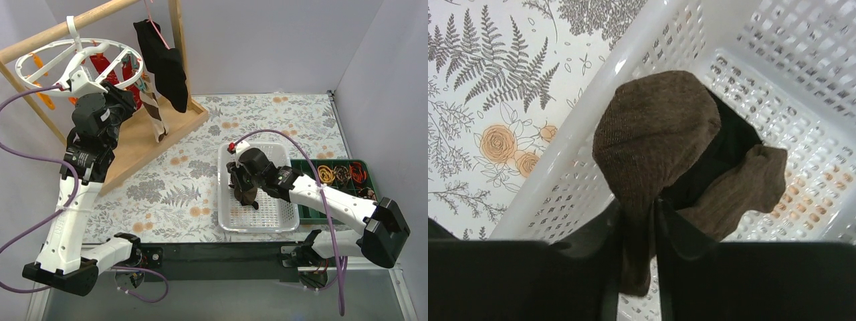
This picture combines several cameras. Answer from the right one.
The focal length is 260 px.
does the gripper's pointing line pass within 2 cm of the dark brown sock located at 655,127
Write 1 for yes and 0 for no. 0
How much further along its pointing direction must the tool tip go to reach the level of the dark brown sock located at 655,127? 1.3 cm
